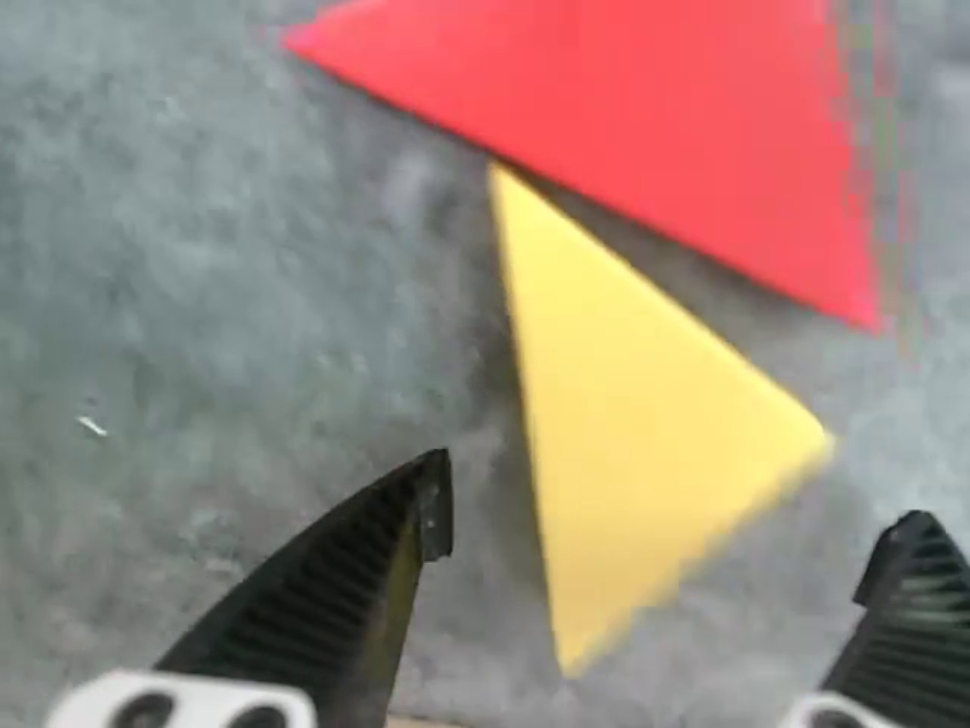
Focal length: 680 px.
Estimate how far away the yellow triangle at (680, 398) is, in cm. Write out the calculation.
True size: about 4.4 cm
Edges: (525, 421), (778, 385)
Size in pixels = sqrt((778 - 525)^2 + (421 - 385)^2) = 256 px
Depth = focal length * true size / size in pixels = 680 * 4.4 / 256 = 11.7 cm
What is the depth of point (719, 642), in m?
0.158
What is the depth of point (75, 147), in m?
0.111
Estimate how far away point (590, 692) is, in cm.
16.4
